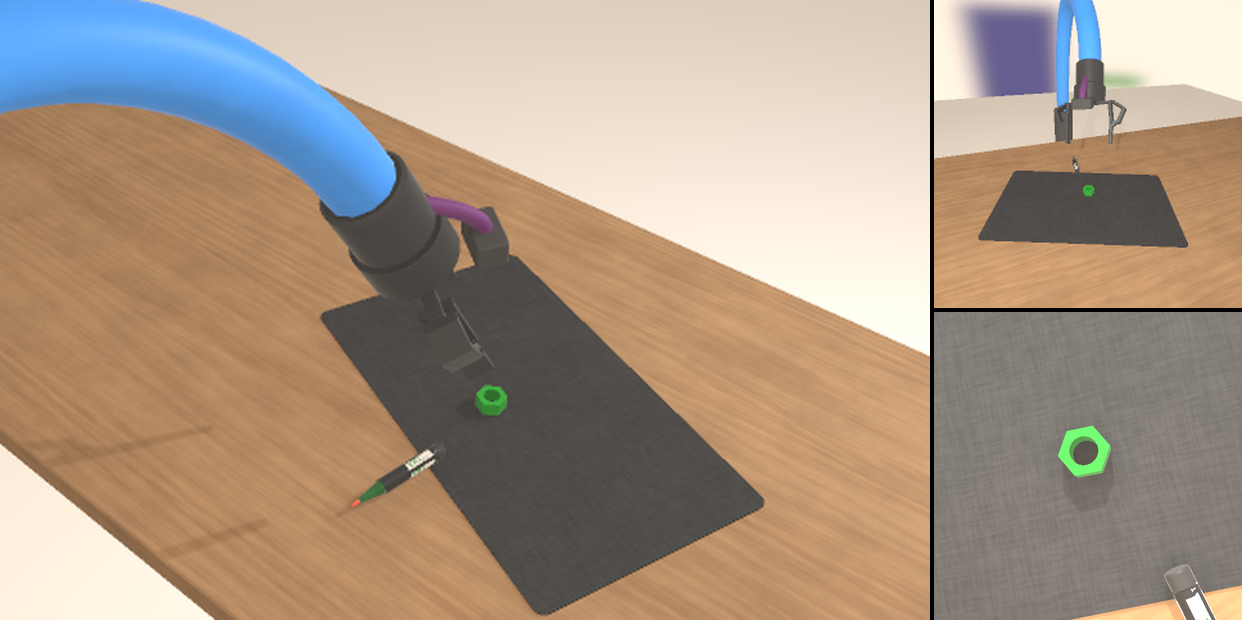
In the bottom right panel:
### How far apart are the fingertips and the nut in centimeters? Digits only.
11.9

